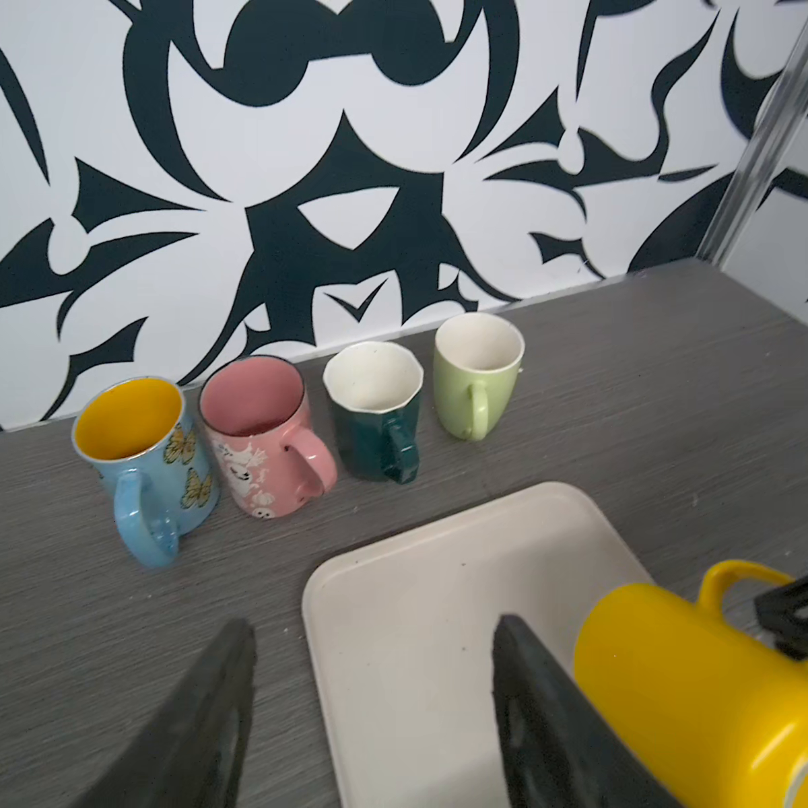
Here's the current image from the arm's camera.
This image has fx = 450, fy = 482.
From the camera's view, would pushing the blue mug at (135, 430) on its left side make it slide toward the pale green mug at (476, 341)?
yes

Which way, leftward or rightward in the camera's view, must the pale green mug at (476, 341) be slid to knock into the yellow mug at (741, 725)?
rightward

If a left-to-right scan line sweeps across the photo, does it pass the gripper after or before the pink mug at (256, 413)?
after

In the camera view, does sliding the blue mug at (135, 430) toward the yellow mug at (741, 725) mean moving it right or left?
right

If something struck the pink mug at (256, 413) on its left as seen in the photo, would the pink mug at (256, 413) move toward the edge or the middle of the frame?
the middle

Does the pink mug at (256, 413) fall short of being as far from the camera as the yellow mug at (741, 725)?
no

